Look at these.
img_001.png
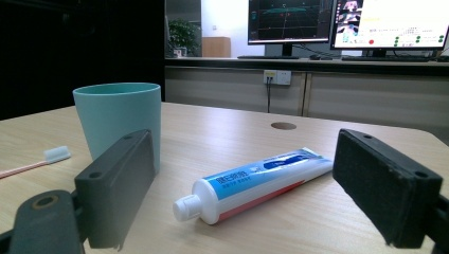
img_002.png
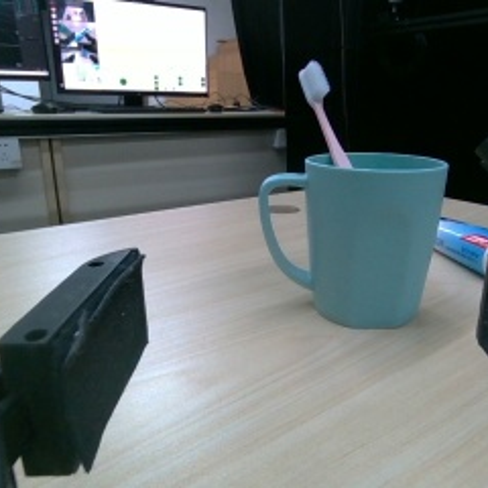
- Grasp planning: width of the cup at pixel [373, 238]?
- Roughly 4.2 inches
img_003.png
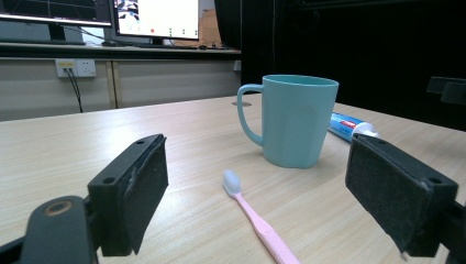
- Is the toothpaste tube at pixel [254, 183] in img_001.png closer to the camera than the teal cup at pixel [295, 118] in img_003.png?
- Yes
